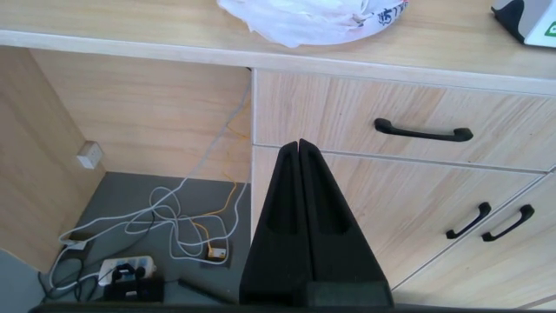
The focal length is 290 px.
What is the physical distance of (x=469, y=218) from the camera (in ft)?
1.723

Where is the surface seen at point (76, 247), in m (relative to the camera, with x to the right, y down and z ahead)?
(-0.747, 0.312, 1.056)

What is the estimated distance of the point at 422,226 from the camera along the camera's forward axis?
1.832 feet

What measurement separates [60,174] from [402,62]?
1152 millimetres

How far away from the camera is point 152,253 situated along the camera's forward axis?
1.071 metres

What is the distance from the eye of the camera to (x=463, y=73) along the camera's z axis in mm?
302

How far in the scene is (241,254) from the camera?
110.8 centimetres

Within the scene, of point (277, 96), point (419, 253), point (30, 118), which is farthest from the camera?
point (30, 118)

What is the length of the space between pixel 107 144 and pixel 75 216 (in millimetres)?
296

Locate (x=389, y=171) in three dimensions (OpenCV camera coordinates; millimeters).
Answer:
(168, 14, 434)

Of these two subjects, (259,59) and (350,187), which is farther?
(350,187)

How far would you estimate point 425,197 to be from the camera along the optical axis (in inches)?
18.93

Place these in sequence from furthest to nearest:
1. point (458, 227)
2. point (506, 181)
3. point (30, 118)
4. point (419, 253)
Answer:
point (30, 118)
point (419, 253)
point (458, 227)
point (506, 181)

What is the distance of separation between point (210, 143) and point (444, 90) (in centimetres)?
89.4

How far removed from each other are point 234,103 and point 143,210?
611 mm

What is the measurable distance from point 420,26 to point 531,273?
0.704 m

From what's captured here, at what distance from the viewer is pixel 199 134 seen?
3.485 ft

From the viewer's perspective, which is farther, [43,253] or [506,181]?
[43,253]

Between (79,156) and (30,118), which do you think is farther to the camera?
(79,156)

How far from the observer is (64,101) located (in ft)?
3.204

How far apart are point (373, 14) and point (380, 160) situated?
0.638 ft

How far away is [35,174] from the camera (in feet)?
2.980

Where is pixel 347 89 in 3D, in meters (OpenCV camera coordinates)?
(0.078, -0.082, 0.324)
